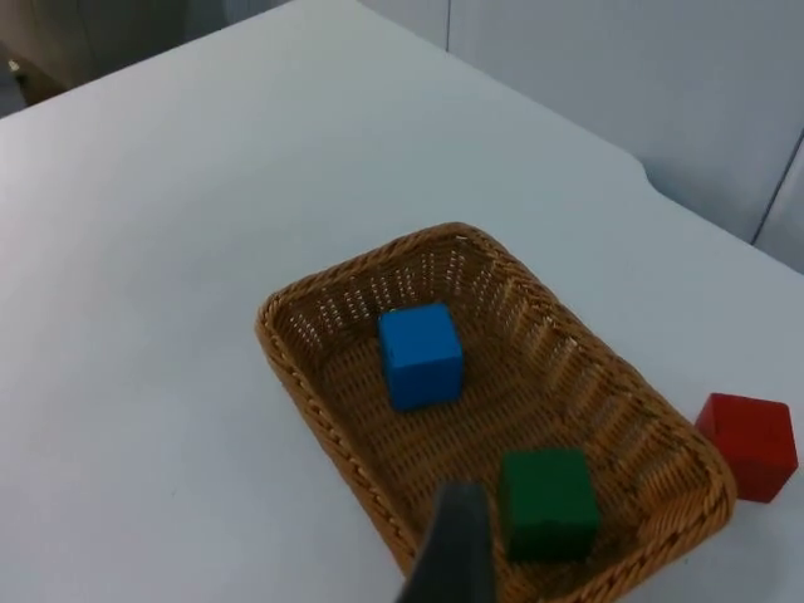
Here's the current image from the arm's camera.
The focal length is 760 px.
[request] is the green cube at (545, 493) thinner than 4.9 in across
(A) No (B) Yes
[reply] B
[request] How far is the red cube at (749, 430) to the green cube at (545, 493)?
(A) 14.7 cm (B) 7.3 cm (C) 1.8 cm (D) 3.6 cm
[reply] A
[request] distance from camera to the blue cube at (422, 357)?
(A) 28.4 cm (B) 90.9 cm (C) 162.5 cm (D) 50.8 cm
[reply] D
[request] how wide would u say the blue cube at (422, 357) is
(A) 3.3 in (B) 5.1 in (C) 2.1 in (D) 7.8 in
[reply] C
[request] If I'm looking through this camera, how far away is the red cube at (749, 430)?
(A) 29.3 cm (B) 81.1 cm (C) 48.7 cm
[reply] C
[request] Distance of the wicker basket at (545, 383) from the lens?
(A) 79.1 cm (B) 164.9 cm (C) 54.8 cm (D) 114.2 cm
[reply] C
